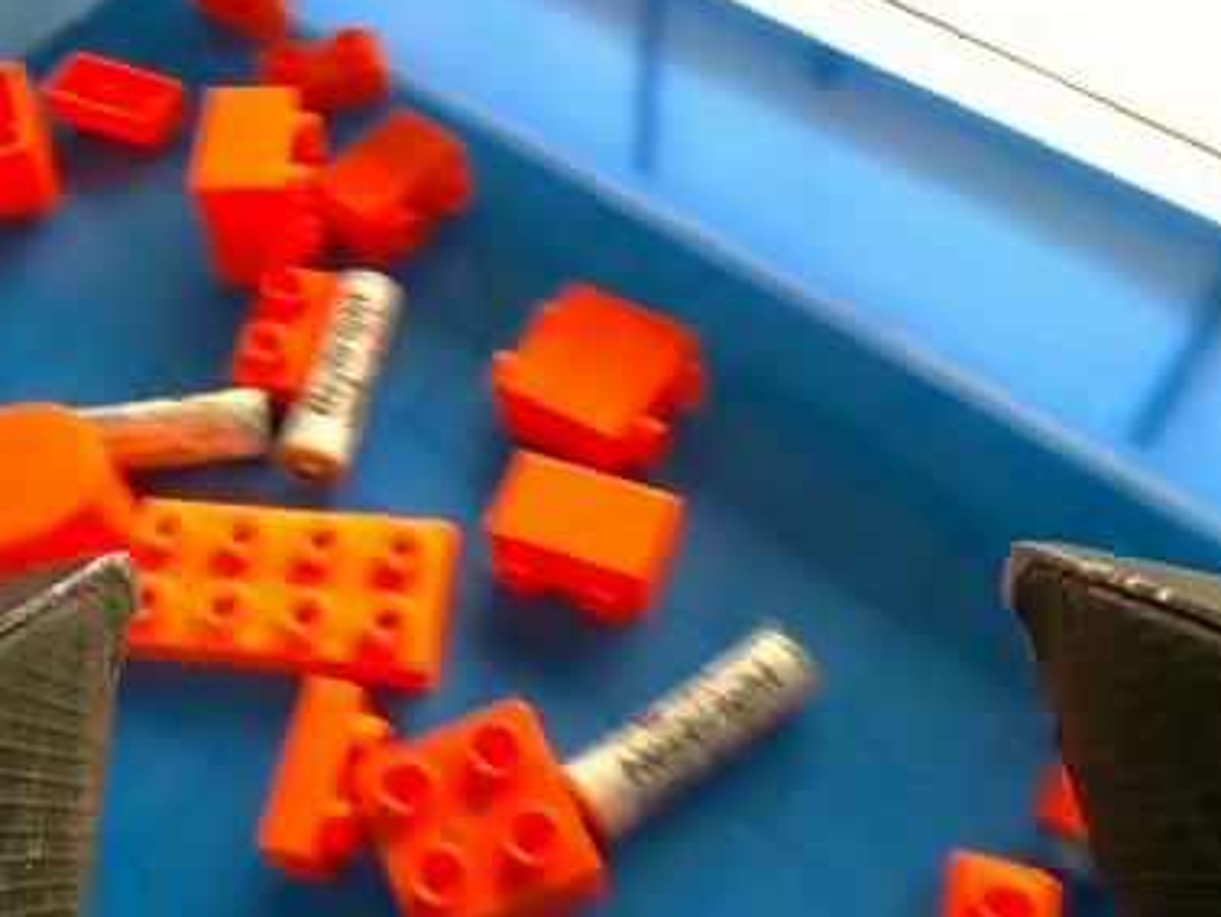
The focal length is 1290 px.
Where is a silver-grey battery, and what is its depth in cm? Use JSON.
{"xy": [639, 766], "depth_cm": 20.1}
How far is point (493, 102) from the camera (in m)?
0.282
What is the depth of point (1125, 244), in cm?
20.4
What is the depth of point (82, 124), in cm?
30.6
